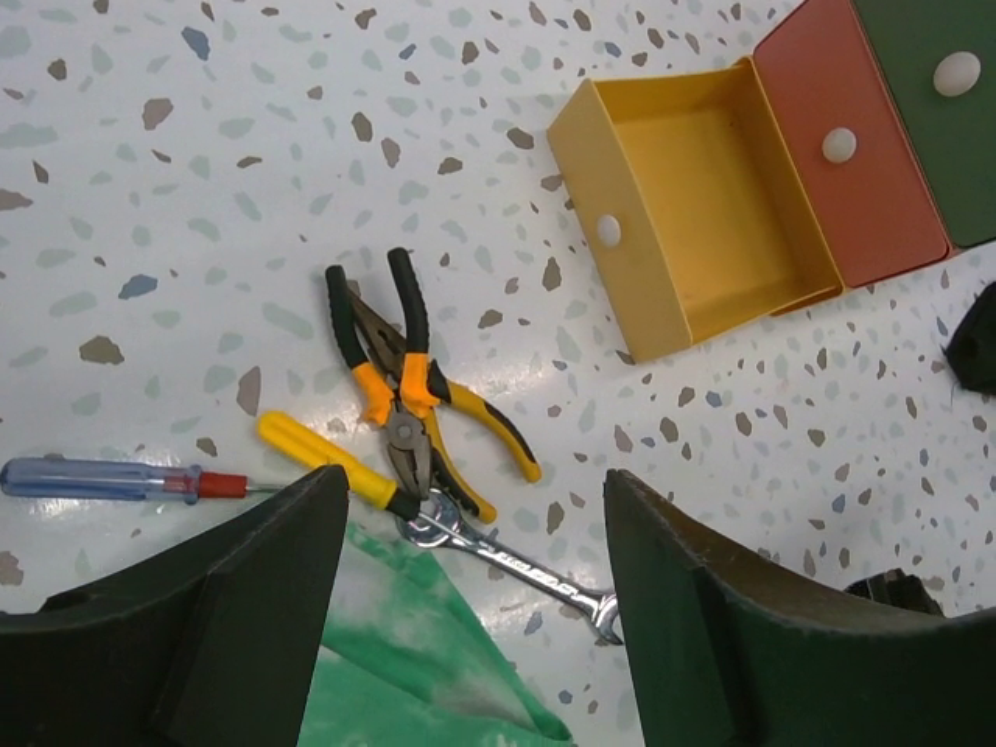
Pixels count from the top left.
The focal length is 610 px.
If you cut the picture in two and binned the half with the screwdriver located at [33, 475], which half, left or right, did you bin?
Left
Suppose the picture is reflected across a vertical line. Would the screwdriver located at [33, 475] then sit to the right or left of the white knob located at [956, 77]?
Right
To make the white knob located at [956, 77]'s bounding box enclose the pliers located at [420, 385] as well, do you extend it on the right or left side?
Left
